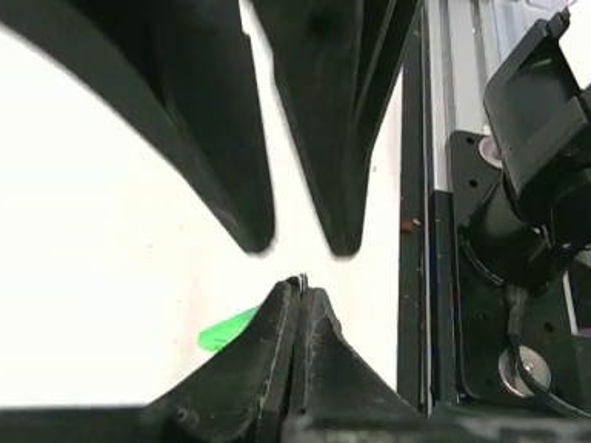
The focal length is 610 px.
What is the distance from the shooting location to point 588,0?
24.9 cm

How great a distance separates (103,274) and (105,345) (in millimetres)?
42

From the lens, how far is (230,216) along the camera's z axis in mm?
158

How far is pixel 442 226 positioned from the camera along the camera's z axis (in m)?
0.38

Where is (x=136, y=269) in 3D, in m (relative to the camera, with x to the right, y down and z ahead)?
(-0.087, 0.027, 0.336)

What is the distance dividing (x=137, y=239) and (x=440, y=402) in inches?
7.48

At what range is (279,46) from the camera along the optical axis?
0.11 m

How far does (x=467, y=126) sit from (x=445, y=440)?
43.9cm

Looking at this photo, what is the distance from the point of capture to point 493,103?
28.8 centimetres

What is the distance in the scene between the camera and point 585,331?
0.36 m

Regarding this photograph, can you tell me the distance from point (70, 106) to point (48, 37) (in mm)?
310

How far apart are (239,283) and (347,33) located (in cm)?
24.8

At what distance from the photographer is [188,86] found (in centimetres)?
12.7

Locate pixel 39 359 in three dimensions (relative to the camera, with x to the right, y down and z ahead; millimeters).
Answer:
(-125, 67, 300)

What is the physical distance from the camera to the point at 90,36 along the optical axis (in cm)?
10.7

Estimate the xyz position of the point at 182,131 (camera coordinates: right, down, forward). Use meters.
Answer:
(-0.024, -0.019, 0.133)

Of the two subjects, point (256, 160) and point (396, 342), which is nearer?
point (256, 160)

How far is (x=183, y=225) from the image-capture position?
35.8 centimetres

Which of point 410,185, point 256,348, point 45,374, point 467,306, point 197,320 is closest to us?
point 256,348

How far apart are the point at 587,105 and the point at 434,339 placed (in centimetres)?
15.4

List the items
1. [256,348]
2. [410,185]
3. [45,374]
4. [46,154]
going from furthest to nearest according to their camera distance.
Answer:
[410,185]
[46,154]
[45,374]
[256,348]

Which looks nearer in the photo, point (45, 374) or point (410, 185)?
point (45, 374)
